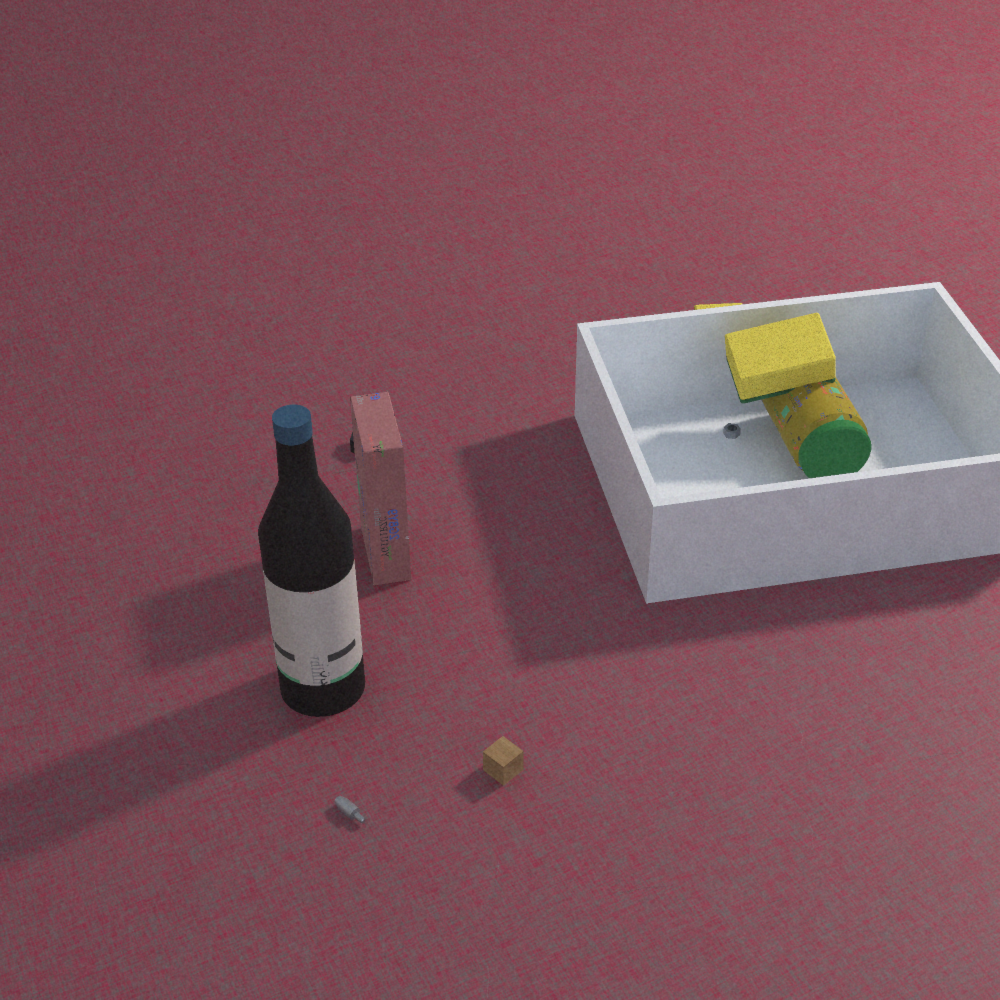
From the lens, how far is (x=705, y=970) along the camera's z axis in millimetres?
1169

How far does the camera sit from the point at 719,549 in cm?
144.5

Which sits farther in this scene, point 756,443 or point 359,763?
point 756,443

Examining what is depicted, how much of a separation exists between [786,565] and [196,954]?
0.646m

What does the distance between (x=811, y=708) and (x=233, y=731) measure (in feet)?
1.659

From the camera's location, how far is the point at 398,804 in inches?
50.84

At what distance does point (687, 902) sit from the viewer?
121.6cm

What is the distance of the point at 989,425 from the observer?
1.583 m

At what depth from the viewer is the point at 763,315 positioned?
64.86 inches

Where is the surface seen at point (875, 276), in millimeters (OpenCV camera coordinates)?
(460, -274, 1910)

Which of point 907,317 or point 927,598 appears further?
point 907,317

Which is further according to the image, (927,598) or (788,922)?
(927,598)

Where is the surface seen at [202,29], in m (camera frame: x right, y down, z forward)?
(-0.475, -0.751, 2.487)

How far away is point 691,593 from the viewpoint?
147.5 cm

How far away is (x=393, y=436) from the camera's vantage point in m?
1.405

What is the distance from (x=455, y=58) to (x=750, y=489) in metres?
1.227

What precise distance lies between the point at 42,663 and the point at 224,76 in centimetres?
122.4
